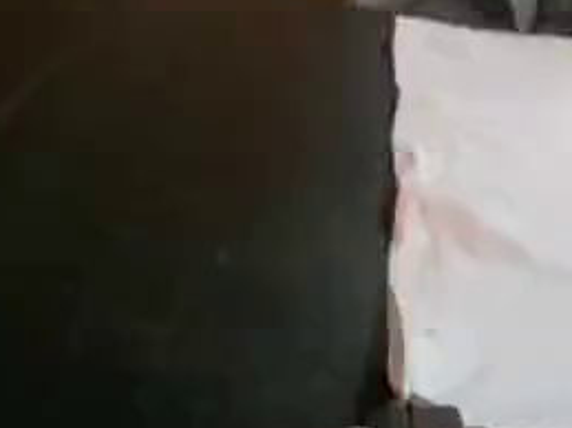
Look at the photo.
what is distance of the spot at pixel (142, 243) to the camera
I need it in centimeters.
32.1 cm
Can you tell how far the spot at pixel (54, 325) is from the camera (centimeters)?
27.5 cm
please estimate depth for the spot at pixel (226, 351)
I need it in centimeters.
26.9 cm
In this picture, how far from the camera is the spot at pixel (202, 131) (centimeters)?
41.0 cm
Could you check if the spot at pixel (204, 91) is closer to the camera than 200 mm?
No
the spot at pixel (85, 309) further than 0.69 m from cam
No
